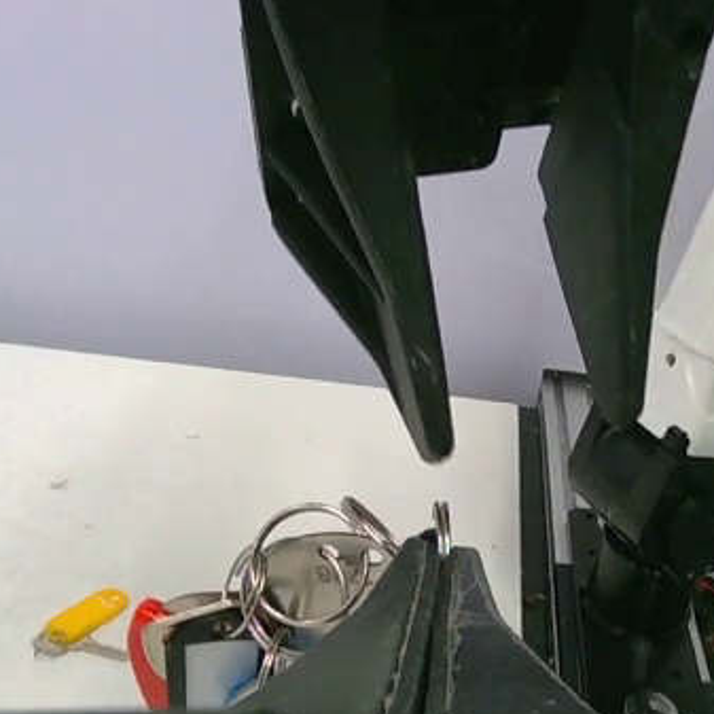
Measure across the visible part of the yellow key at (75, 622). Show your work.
Physical size ≈ 4.7 cm
Opposite edges: (49, 641), (123, 591)
Apparent size = sqrt((123 - 49)^2 + (641 - 591)^2) = 89 px
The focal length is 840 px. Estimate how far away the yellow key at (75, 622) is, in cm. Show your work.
Depth = focal length * physical size / apparent size = 840 * 4.7 / 89 = 44.4 cm
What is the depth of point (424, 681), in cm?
8.6
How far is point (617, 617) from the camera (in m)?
0.492
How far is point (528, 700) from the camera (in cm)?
8.0
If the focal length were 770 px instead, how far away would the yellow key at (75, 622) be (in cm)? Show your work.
Depth = focal length * physical size / apparent size = 770 * 4.7 / 89 = 40.7 cm
